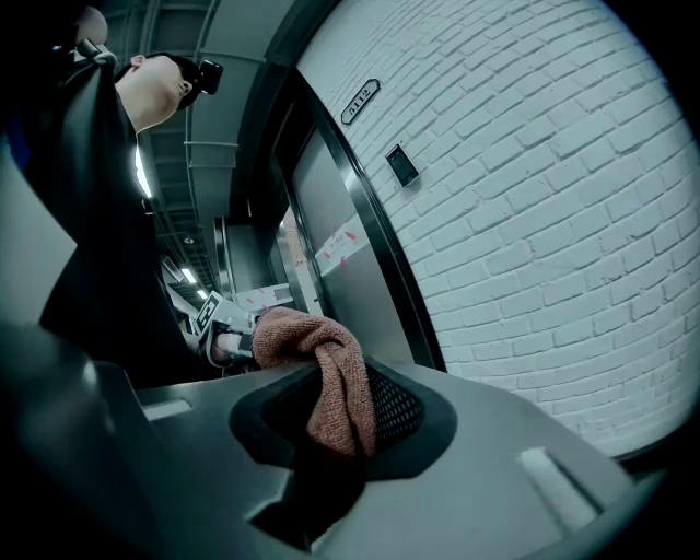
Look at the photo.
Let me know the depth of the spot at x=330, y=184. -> 111.5 centimetres.
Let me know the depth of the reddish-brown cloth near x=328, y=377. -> 8.7 centimetres.
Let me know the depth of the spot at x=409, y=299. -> 53.3 centimetres.
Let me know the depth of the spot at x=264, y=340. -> 9.4 centimetres.
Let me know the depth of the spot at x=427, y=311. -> 53.1 centimetres.
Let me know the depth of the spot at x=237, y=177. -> 225.1 centimetres.
